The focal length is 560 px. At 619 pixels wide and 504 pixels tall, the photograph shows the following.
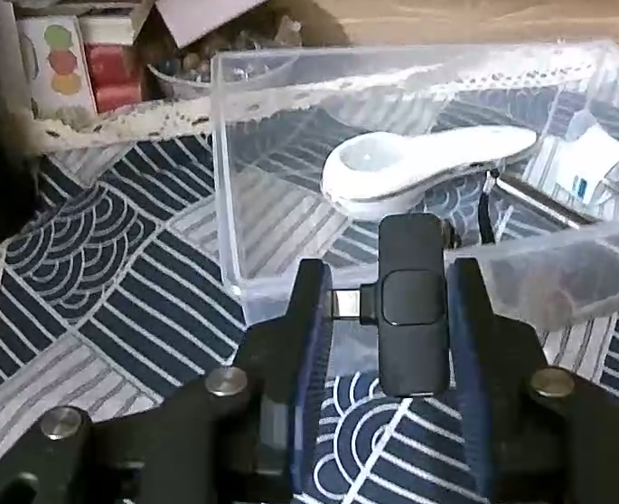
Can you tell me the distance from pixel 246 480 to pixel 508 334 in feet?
0.173

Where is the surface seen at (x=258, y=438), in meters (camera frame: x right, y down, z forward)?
(-0.008, 0.028, 0.079)

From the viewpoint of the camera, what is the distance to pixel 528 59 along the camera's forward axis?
305 millimetres

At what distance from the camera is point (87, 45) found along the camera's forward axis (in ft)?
0.952

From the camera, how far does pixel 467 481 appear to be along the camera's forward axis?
201 millimetres

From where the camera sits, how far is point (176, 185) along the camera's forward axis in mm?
306

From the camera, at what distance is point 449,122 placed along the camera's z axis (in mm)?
365

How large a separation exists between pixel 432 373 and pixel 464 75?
0.254 m

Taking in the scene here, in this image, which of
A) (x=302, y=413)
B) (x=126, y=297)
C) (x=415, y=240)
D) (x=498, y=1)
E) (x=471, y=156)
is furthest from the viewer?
(x=498, y=1)

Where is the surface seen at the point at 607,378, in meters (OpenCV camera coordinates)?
(0.134, 0.065, 0.227)

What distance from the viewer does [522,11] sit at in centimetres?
42.2

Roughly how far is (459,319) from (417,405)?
0.129 m

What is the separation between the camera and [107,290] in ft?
0.865

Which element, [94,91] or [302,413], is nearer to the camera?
[302,413]

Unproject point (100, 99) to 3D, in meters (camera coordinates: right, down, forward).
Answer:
(-0.131, -0.088, 0.317)

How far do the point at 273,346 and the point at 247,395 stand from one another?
0.048 feet

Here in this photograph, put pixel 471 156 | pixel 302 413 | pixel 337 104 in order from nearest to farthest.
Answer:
pixel 302 413 → pixel 471 156 → pixel 337 104

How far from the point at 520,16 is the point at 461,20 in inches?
2.24

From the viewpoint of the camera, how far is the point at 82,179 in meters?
0.306

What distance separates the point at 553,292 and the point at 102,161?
25.4 centimetres

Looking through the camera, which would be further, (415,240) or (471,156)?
(471,156)

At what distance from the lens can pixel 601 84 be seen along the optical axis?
321 mm

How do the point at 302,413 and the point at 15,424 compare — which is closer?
the point at 302,413
